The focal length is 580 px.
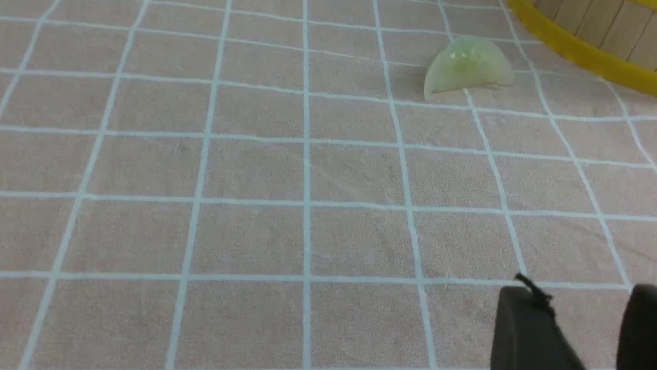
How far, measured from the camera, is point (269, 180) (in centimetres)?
26.9

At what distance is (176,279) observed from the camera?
228 millimetres

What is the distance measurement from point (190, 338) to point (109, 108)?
134 mm

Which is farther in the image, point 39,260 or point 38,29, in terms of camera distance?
point 38,29

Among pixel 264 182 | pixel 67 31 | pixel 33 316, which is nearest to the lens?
pixel 33 316

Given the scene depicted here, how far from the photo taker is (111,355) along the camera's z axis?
204mm

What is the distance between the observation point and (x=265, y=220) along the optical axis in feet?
0.829

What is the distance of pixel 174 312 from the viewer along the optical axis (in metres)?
0.218

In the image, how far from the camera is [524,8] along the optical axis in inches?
15.64

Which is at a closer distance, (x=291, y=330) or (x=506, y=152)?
(x=291, y=330)

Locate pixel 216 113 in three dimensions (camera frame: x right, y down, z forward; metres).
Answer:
(-0.056, -0.036, 0.296)

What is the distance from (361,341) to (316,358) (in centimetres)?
1.8

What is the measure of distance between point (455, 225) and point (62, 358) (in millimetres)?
165

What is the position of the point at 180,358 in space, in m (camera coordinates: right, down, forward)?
(-0.051, 0.060, 0.206)

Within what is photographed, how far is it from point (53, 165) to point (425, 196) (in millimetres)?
167

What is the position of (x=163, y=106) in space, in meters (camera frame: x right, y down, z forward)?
(-0.083, -0.040, 0.296)

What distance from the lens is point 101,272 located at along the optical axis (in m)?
0.226

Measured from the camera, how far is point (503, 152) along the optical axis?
303 millimetres

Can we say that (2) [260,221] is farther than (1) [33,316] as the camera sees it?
Yes

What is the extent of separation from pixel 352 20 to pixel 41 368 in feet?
0.873

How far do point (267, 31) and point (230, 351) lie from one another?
0.688 feet

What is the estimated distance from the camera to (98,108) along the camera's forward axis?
0.948 feet

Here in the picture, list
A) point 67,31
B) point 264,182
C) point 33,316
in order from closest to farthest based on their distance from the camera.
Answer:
point 33,316
point 264,182
point 67,31
